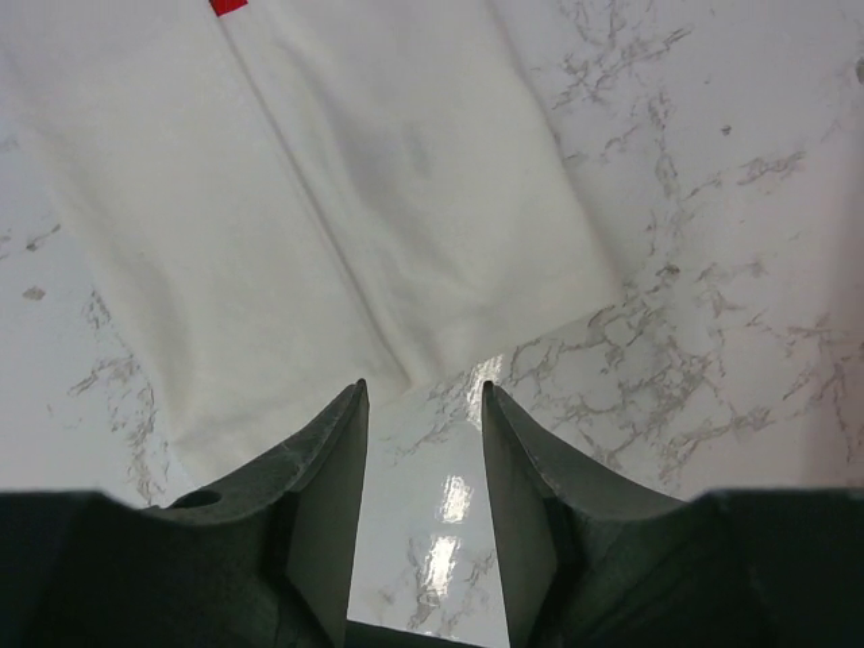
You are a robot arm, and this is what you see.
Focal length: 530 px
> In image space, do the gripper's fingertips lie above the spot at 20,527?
yes
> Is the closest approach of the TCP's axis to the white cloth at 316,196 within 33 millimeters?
no
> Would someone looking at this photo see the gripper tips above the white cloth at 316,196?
no
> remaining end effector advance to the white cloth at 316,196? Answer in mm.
152
